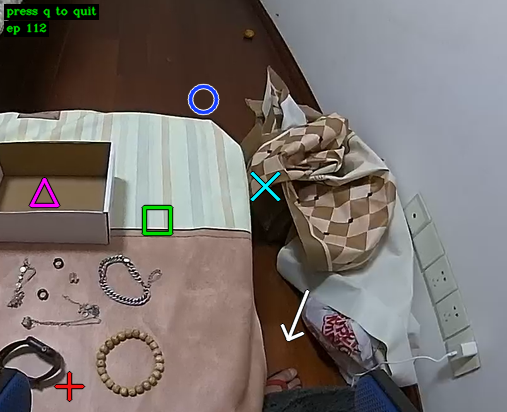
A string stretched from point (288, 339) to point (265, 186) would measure 0.373 meters.
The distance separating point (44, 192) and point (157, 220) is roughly 0.168 meters.
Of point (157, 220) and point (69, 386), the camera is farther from point (157, 220).
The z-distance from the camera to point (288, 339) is 0.913 meters.
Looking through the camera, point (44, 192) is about 0.489 meters away.
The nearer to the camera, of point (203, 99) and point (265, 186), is point (265, 186).
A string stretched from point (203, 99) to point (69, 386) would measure 1.233 meters.
